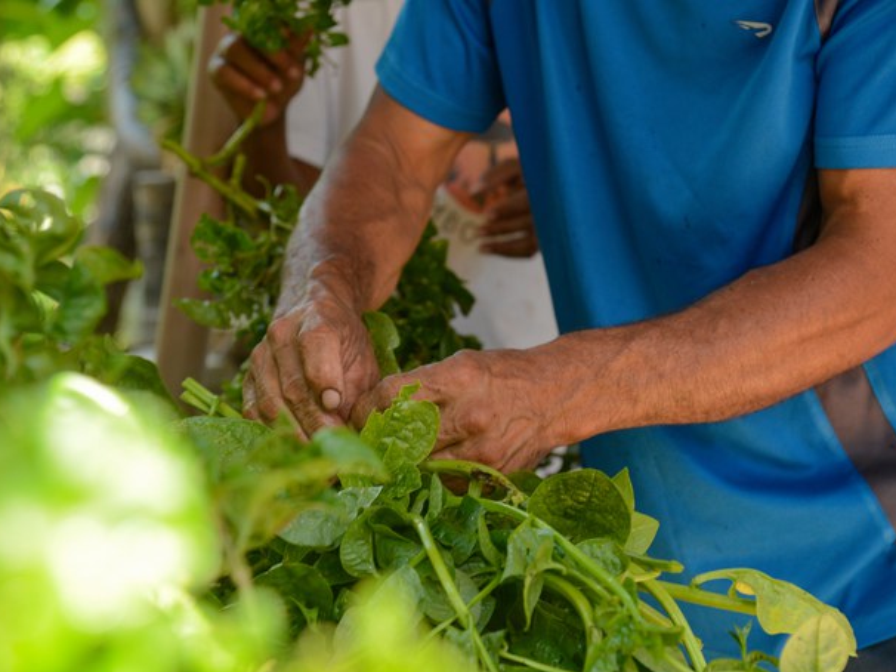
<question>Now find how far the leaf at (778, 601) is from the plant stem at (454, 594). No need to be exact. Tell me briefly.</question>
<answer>~20 cm</answer>
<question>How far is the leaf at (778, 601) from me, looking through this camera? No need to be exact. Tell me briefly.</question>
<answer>115 cm, roughly.</answer>
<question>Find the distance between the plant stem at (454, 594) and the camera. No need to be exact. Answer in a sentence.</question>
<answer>I'd say 111 cm.</answer>
